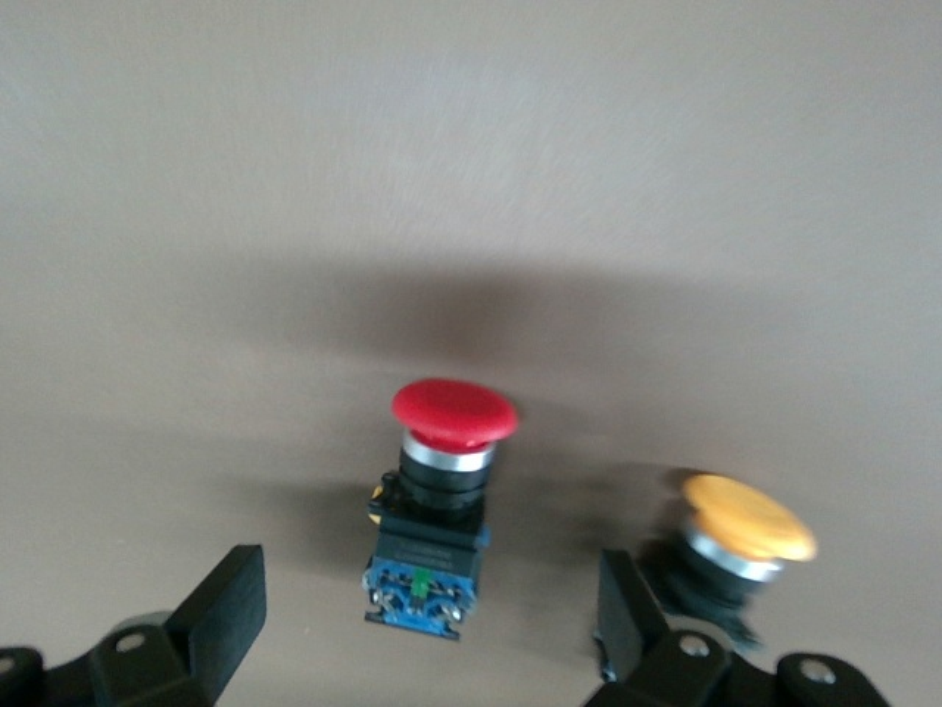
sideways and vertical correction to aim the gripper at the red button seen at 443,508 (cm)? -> right 0.1, then up 1.0
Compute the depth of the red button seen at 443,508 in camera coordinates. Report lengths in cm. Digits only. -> 17.8
